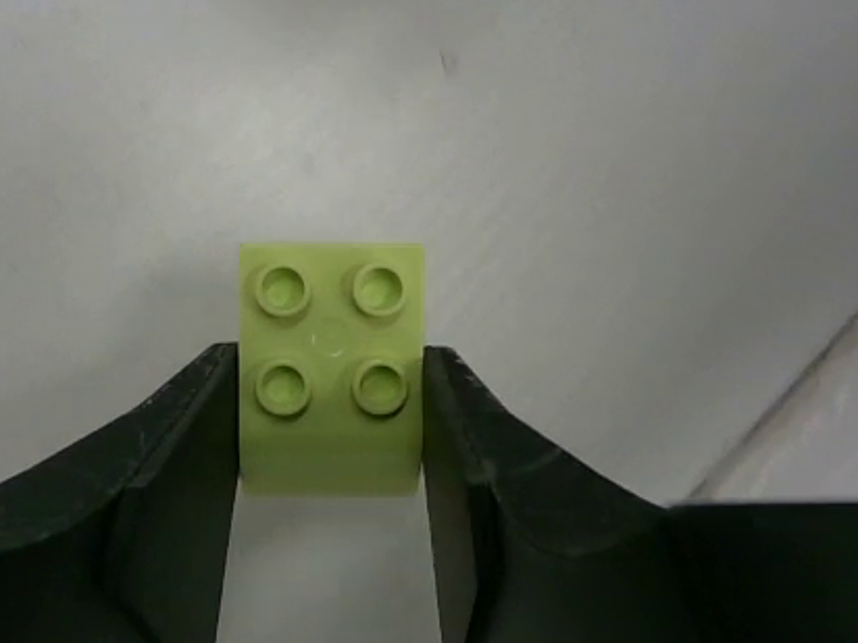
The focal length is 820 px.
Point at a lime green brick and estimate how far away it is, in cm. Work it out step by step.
Pixel: (332, 369)
Opposite edges: (332, 244), (332, 496)
Size in the image = 496 − 244 = 252 px
Actual size ≈ 4.2 cm
Depth = focal length × actual size ÷ size in the image = 820 × 4.2 ÷ 252 = 13.7 cm
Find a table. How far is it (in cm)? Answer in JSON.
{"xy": [19, 36], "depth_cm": 20.4}
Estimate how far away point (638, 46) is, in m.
0.219
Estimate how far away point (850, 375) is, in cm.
21.2
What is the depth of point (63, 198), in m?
0.200
